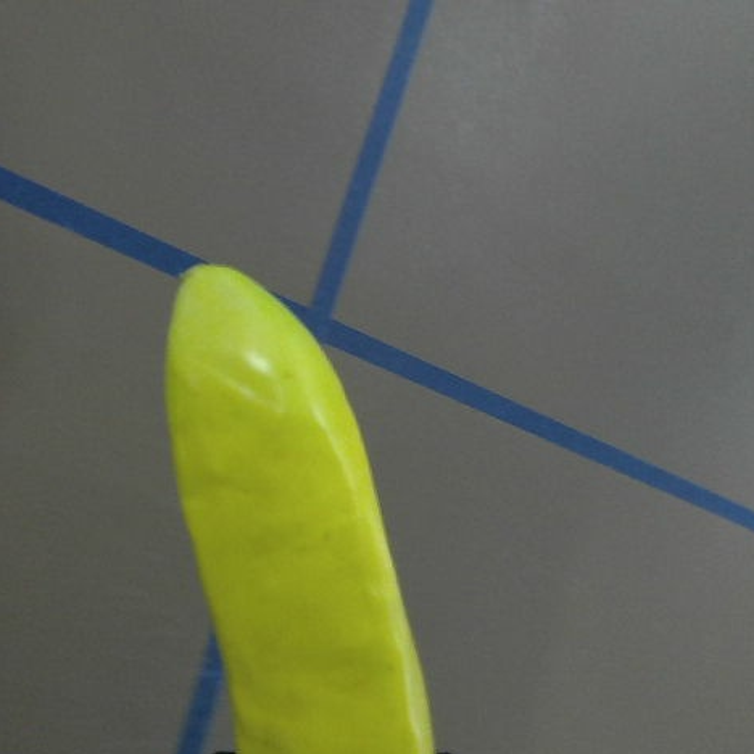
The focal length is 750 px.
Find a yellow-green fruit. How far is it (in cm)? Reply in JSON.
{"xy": [282, 514], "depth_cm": 14.1}
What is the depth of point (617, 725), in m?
0.352
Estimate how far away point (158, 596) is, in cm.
26.9
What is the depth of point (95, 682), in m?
0.261
